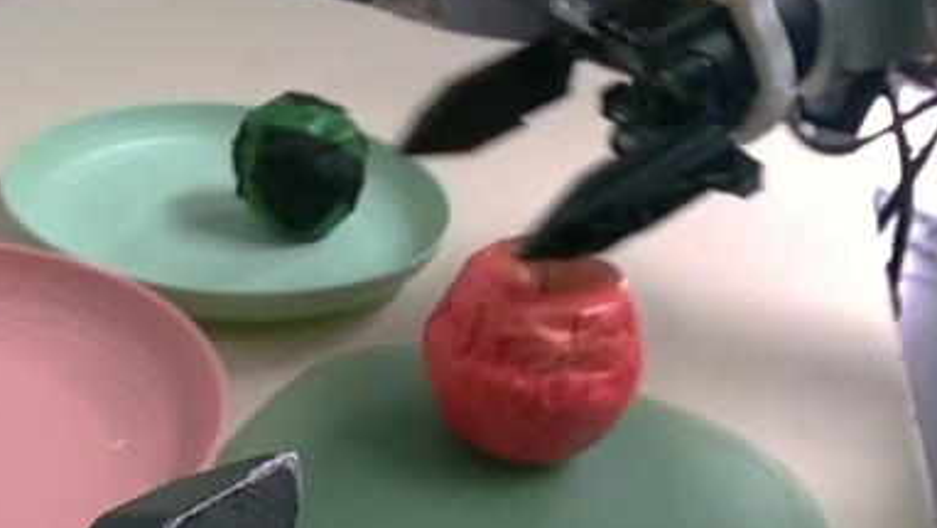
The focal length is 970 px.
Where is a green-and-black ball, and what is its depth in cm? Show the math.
Position in the image: (300, 160)
Edge pixels: (248, 111), (349, 212)
Size in the image = √((349 - 248)² + (212 - 111)²) = 143 px
Actual size ≈ 5.9 cm
Depth = focal length × actual size / size in the image = 970 × 5.9 / 143 = 40.0 cm
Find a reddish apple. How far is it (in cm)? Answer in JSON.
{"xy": [531, 352], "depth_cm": 30.4}
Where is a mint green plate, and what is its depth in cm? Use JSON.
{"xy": [133, 217], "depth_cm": 42.3}
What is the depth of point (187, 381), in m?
0.322
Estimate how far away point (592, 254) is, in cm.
30.4
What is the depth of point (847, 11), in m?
0.341
